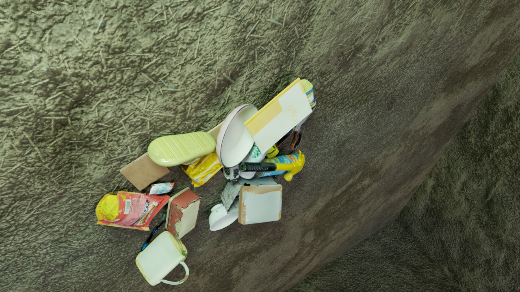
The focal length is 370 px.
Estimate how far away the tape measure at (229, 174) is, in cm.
119.3
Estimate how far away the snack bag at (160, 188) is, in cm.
107.7
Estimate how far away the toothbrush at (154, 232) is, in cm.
124.1
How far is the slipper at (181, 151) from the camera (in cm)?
98.3
